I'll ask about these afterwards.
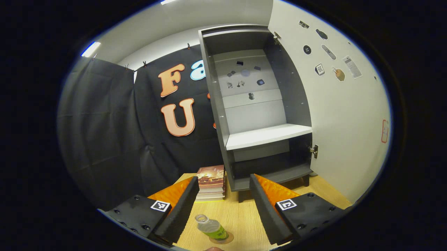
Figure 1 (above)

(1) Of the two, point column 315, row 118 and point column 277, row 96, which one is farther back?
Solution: point column 277, row 96
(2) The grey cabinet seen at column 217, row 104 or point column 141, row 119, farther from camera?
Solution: point column 141, row 119
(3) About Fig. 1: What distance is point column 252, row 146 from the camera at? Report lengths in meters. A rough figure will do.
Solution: 0.59
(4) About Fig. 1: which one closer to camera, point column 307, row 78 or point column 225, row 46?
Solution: point column 307, row 78
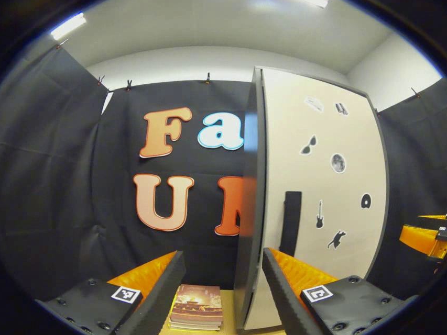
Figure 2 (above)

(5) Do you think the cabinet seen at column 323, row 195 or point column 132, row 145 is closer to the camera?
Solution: cabinet seen at column 323, row 195
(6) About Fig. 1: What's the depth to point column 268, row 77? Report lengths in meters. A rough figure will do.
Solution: 0.58
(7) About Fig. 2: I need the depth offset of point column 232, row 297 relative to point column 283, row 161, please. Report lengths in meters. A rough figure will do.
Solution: 0.25
